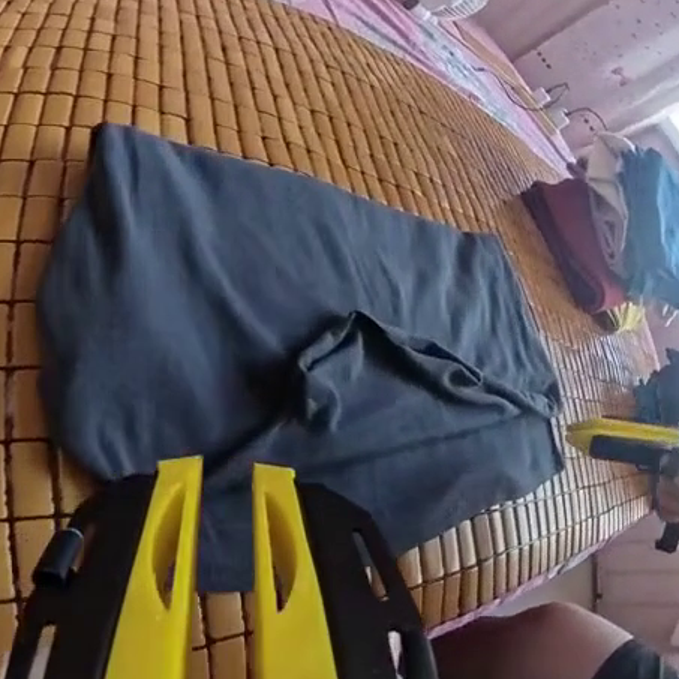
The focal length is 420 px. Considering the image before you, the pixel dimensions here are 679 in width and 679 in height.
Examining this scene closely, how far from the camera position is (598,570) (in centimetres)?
173.9

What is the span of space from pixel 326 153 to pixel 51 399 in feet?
1.293

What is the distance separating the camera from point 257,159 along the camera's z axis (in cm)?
39.8

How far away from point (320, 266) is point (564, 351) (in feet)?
1.554

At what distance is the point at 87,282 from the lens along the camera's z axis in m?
0.239

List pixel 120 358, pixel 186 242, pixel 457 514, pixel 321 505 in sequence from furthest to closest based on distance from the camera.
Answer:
pixel 457 514, pixel 186 242, pixel 120 358, pixel 321 505

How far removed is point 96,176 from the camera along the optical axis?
0.873ft

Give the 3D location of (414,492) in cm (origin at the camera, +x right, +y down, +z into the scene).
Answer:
(6.6, 12.3, 33.9)

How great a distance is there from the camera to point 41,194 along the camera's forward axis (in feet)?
0.830

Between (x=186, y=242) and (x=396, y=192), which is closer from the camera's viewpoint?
(x=186, y=242)

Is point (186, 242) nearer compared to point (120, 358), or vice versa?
point (120, 358)

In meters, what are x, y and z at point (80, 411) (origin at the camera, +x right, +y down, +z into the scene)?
(-0.145, 0.035, 0.206)

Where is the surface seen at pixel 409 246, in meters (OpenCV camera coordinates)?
(0.079, -0.103, 0.478)

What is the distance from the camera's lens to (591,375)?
0.707 meters

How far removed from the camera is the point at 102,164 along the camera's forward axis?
0.879ft

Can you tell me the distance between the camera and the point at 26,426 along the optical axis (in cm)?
18.8

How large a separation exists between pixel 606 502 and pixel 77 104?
854 millimetres

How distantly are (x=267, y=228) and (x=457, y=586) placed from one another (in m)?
0.353

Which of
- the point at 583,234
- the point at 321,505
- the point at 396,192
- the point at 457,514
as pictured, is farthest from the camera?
the point at 583,234

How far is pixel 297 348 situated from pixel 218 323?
0.207 feet

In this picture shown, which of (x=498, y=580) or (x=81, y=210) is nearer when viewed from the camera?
(x=81, y=210)

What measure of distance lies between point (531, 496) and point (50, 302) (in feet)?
1.662

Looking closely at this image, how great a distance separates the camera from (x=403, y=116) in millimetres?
652
